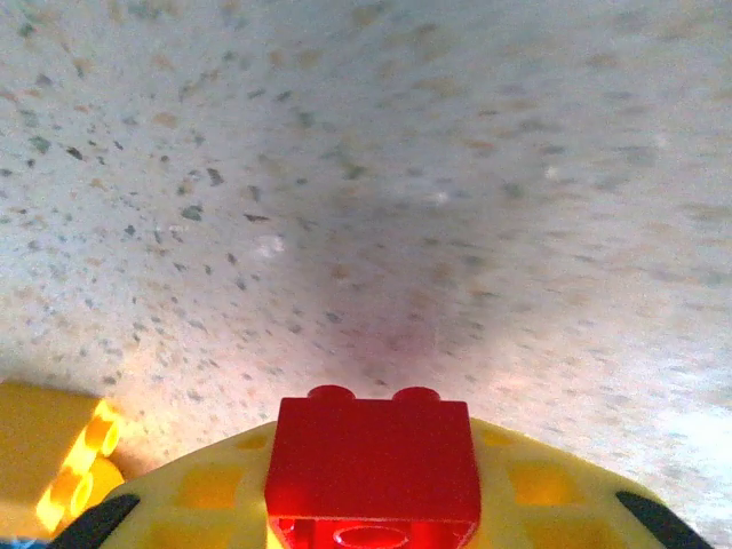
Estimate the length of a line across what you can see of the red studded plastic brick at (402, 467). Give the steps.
True size: about 3.2 cm
Edge pixels: (270, 467), (476, 467)
Size in pixels = 476 - 270 = 206 px
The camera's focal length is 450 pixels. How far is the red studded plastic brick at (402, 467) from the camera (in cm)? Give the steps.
Depth = focal length * true size / size in pixels = 450 * 3.2 / 206 = 7.0 cm
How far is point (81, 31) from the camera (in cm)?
6.3
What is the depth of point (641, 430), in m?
0.12
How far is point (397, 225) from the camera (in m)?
0.08
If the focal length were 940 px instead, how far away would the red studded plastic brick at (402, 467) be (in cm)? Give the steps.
Depth = focal length * true size / size in pixels = 940 * 3.2 / 206 = 14.6 cm
